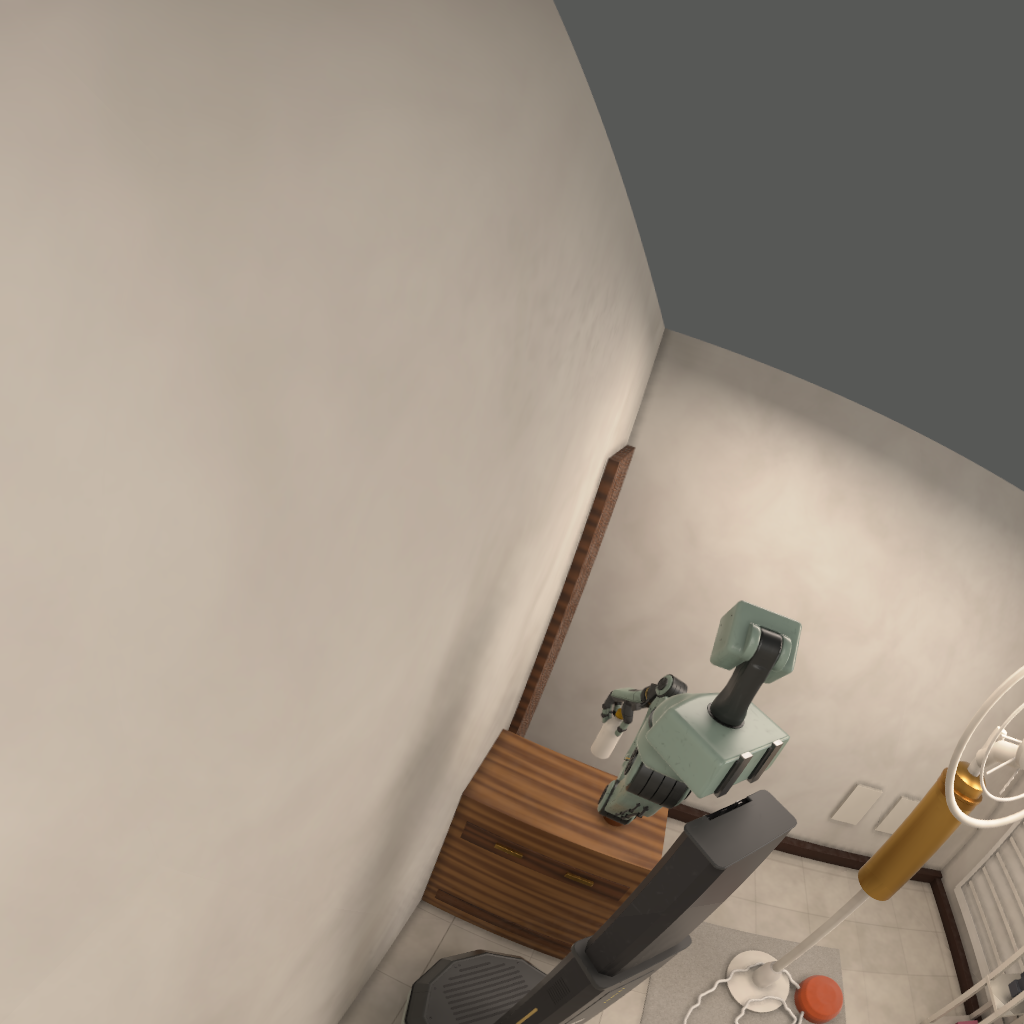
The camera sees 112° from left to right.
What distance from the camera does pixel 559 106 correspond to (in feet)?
1.217

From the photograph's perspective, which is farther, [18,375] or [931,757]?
[931,757]

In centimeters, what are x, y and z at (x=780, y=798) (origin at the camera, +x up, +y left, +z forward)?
(-162.7, -152.5, 238.4)

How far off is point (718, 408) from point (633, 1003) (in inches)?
102.04

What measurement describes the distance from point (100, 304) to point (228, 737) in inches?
10.43

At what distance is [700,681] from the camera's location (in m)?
2.414

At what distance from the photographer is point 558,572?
5.241ft

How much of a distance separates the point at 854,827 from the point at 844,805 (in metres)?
0.266

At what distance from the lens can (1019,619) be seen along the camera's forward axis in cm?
176.5

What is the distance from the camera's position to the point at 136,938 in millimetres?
205

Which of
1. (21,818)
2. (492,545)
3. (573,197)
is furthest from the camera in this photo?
(492,545)

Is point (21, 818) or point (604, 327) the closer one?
point (21, 818)

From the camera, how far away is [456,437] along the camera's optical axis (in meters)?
0.465

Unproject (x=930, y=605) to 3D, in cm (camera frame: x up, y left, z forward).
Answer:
(-45.7, -204.6, 195.1)

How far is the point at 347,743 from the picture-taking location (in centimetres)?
47.2

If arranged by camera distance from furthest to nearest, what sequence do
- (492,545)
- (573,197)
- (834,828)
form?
1. (834,828)
2. (492,545)
3. (573,197)

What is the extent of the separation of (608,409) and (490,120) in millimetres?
1073

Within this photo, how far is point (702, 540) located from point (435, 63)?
2294 millimetres

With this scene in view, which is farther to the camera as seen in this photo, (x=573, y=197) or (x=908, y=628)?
(x=908, y=628)

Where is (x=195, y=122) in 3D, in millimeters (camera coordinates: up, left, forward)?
(137, 111, 123)

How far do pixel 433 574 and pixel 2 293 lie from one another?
47.3cm

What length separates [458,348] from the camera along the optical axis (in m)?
0.399

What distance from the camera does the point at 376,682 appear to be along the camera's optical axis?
0.493 metres
